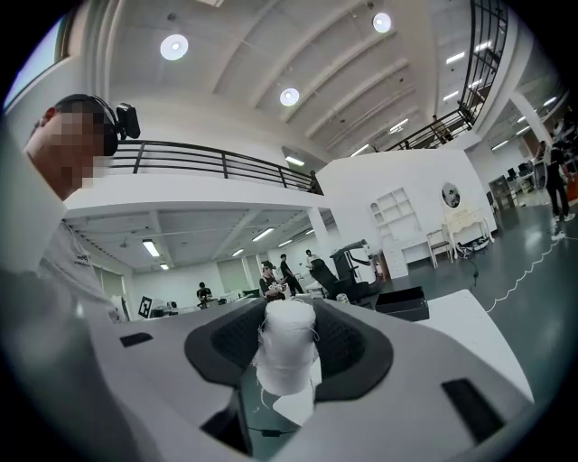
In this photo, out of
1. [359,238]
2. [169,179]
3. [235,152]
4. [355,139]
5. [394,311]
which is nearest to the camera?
[394,311]

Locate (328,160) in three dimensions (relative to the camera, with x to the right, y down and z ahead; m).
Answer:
(1.787, -3.358, 5.880)

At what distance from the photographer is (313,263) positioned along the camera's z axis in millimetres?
2077

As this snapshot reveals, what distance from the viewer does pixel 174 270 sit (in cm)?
435.1

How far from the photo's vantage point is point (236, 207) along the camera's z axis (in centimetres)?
220.9

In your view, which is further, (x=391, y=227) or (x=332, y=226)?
(x=332, y=226)

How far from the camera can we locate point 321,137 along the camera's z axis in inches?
221.14

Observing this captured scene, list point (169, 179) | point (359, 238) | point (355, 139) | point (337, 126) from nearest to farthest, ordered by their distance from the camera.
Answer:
point (169, 179)
point (359, 238)
point (337, 126)
point (355, 139)

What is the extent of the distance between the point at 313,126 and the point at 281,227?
14.968 ft

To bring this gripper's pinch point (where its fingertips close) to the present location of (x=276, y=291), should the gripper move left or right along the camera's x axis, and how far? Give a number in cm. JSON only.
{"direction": "left", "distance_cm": 23.7}

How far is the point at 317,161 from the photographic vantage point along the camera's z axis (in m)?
5.474

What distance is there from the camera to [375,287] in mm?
2190

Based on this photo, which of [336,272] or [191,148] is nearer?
[191,148]

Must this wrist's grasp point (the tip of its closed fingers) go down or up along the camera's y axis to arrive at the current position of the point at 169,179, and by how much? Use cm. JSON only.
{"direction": "up", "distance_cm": 76.2}

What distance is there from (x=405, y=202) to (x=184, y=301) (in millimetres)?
7722

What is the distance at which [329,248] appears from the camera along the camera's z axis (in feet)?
10.340

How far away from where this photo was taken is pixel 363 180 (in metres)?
3.178

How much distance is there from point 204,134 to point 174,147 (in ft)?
2.606

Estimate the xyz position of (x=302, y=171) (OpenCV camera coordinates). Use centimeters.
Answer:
(55.7, -283.1, 617.0)

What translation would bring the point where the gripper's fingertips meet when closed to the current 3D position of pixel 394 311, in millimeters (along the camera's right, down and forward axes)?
(468, 306, 359)

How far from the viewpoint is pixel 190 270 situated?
15.575ft

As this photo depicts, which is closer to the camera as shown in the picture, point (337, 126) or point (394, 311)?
point (394, 311)

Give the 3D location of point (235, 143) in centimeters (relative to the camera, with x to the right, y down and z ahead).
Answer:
(-129.8, -205.9, 275.8)

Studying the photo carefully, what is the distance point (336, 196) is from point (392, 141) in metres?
5.819

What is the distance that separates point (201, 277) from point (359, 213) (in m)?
6.243

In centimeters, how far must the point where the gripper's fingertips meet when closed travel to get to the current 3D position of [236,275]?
661.4

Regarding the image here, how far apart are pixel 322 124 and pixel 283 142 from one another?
7.870ft
